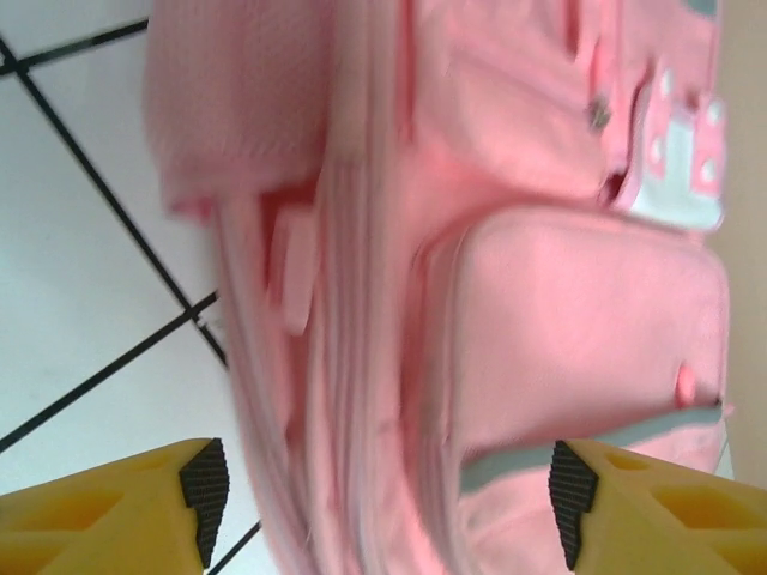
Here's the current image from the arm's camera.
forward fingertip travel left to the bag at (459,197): 9 cm
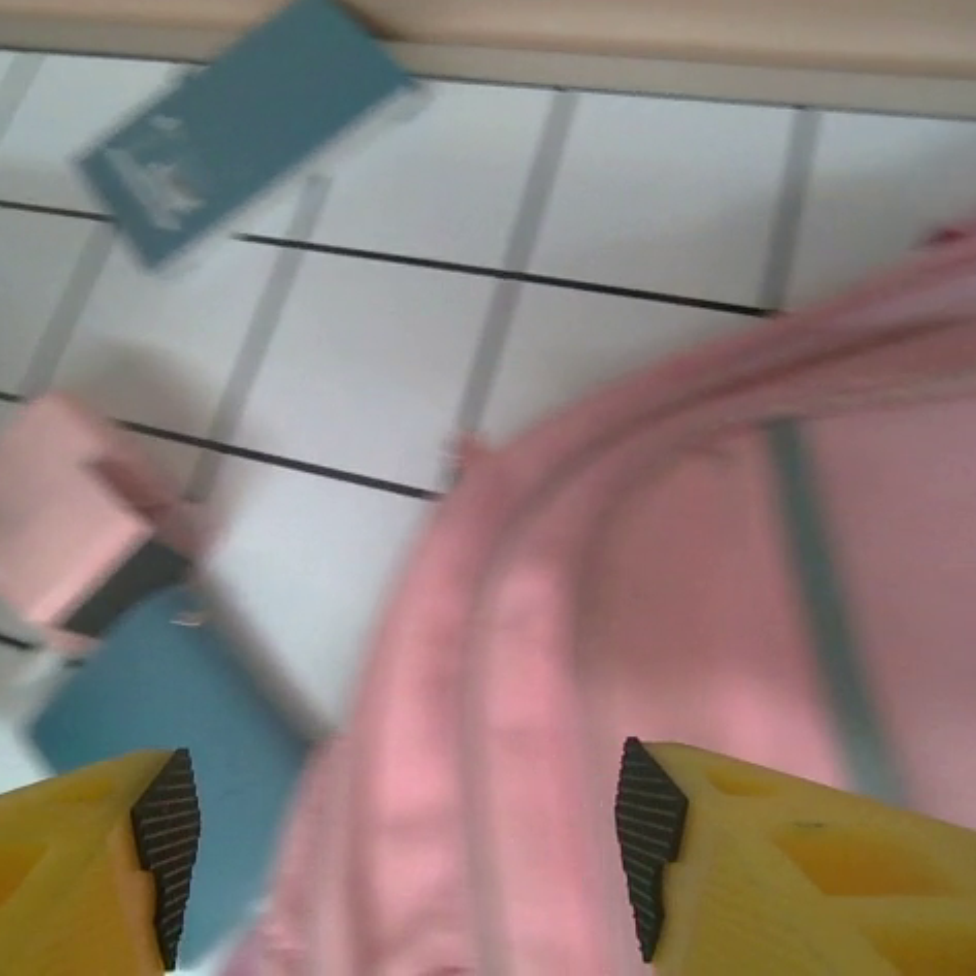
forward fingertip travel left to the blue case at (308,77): 36 cm
